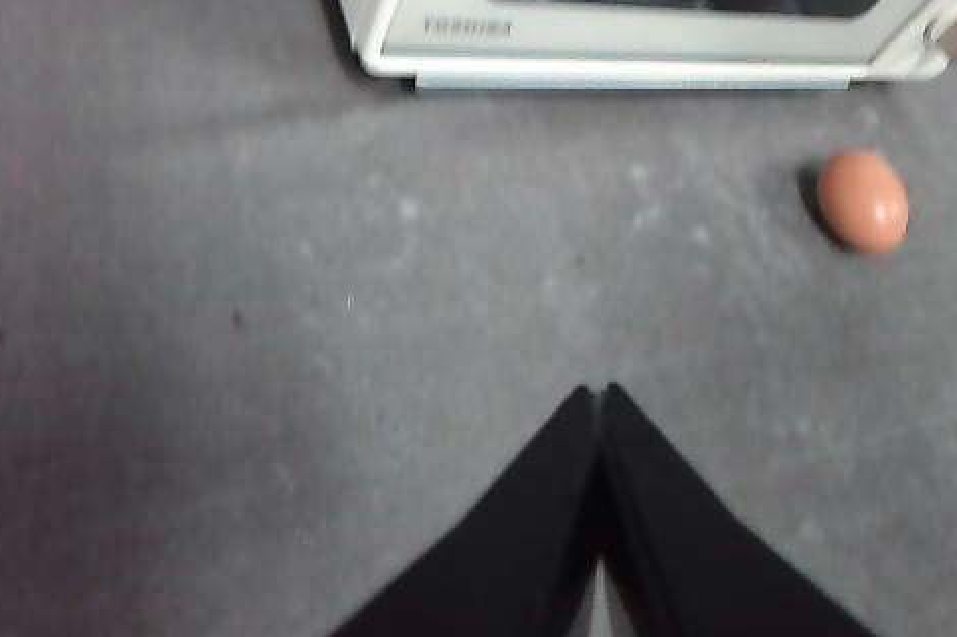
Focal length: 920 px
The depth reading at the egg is 48.2 cm.
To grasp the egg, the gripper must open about 4.7 cm.
